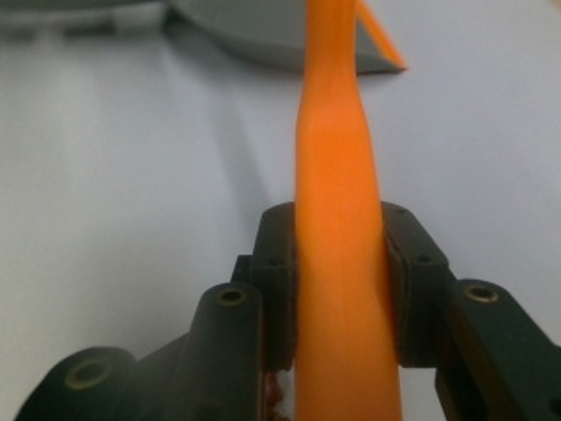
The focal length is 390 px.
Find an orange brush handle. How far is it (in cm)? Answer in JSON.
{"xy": [345, 359], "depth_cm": 7.6}
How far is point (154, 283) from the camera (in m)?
0.17
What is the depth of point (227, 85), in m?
0.25
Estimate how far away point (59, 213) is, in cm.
19.3
